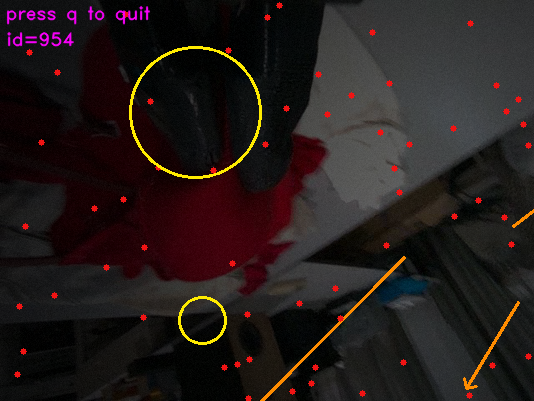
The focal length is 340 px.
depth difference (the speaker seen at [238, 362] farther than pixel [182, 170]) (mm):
833
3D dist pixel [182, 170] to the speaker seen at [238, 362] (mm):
945
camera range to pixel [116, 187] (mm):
261
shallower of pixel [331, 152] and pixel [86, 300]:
pixel [86, 300]
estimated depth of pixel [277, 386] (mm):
977
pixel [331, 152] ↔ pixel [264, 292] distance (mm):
556
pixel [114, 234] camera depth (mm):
255
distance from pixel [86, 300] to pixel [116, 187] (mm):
197
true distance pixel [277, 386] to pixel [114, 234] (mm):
898
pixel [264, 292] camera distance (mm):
913
